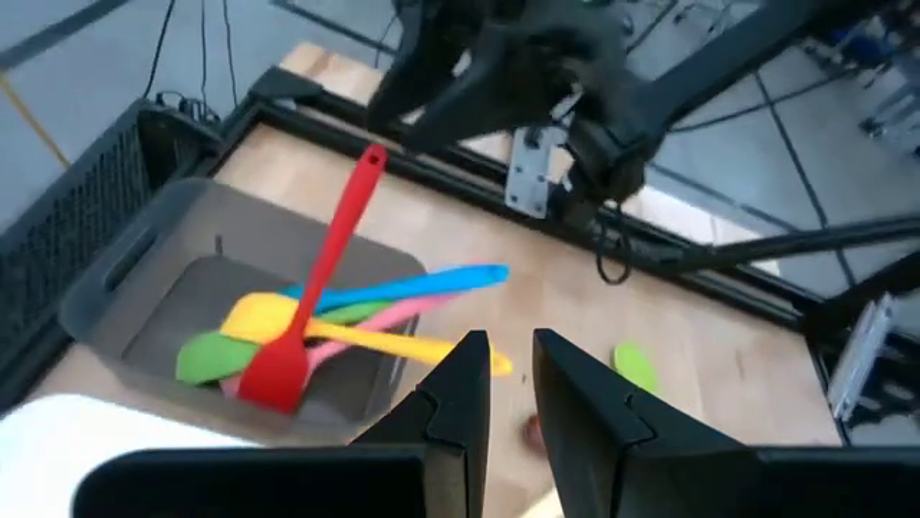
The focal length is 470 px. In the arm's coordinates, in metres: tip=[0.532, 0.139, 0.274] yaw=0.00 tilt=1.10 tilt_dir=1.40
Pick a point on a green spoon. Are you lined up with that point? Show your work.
Green spoon: at (216, 354)
Where the gripper would land, going straight down: below the image
Offset right in the image ~ -0.112 m
Offset up in the image ~ 0.108 m
Image right, in the arm's axes = (cos(yaw), sin(yaw)) = (cos(0.00), sin(0.00)) = (1.000, 0.000)
Image up, in the arm's axes = (-sin(yaw), cos(yaw)) = (0.000, 1.000)
Move = offset right * image right + offset up * image up = -0.112 * (1.000, 0.000) + 0.108 * (0.000, 1.000) = (-0.112, 0.108) m
New position = tip + move = (0.532, 0.139) + (-0.112, 0.108) = (0.420, 0.247) m
Length of the move = sqrt((-0.112)**2 + 0.108**2) = 0.156 m
Lined up (within 0.02 m)? 0.156 >= 0.02, so no
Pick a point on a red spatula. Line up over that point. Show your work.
Red spatula: at (276, 371)
Where the gripper would land, going straight down: below the image
Offset right in the image ~ -0.069 m
Offset up in the image ~ 0.094 m
Image right, in the arm's axes = (cos(yaw), sin(yaw)) = (cos(0.00), sin(0.00)) = (1.000, 0.000)
Image up, in the arm's axes = (-sin(yaw), cos(yaw)) = (0.000, 1.000)
Move = offset right * image right + offset up * image up = -0.069 * (1.000, 0.000) + 0.094 * (0.000, 1.000) = (-0.069, 0.094) m
New position = tip + move = (0.532, 0.139) + (-0.069, 0.094) = (0.463, 0.233) m
Length of the move = sqrt((-0.069)**2 + 0.094**2) = 0.117 m
Lined up before moving (within 0.02 m)? 0.117 >= 0.02, so no
